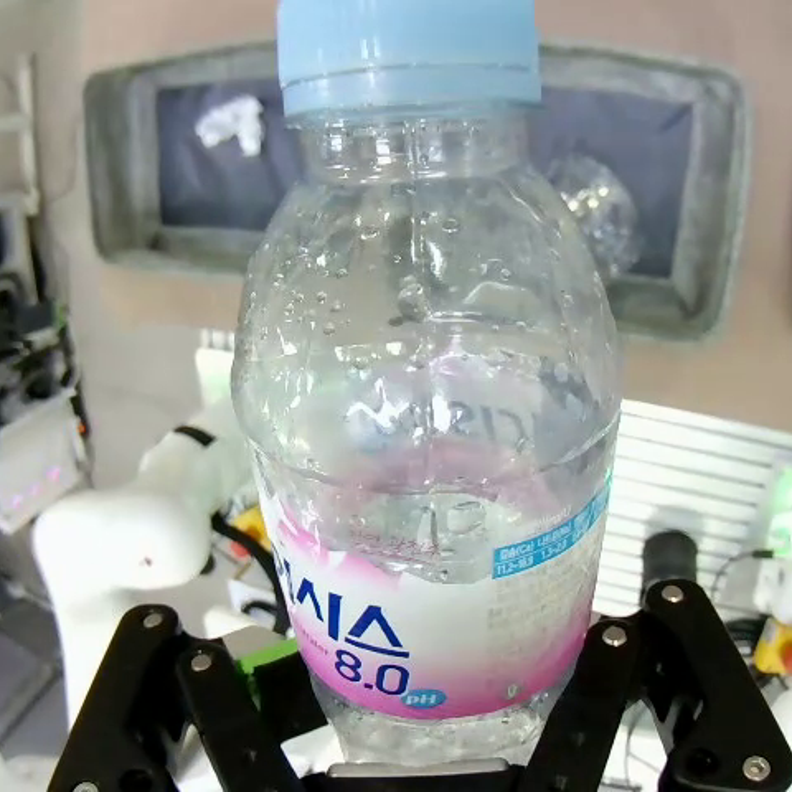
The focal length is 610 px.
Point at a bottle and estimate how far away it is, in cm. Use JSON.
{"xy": [426, 367], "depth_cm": 7.4}
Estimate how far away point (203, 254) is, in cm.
62.3
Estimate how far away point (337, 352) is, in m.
0.076
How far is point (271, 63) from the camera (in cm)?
51.5
